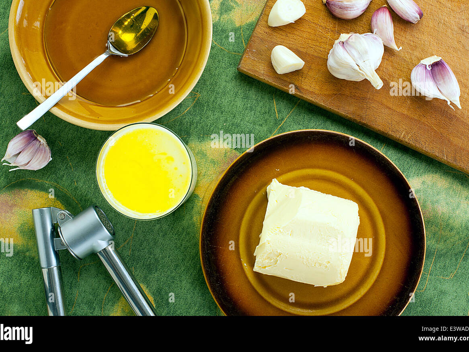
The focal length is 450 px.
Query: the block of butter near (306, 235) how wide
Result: approx. 76 mm
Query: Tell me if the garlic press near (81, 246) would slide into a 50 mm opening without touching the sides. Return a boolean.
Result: false
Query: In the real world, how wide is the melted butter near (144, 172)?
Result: approx. 76 mm
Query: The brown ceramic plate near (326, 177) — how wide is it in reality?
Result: approx. 193 mm
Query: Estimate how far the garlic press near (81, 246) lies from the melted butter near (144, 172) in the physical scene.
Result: approx. 83 mm
